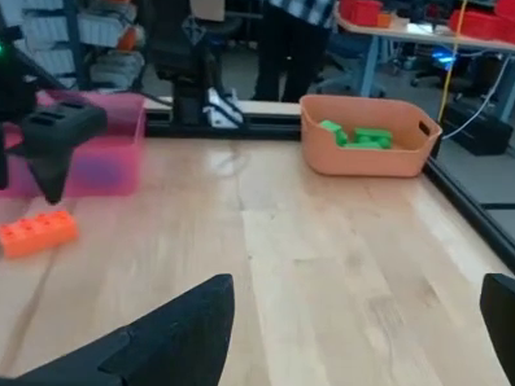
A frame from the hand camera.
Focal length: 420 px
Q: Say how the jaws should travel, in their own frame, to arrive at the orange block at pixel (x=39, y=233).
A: left by 27.8 cm, down by 9.9 cm, forward by 27.1 cm
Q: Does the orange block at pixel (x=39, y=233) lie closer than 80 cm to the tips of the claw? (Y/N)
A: Y
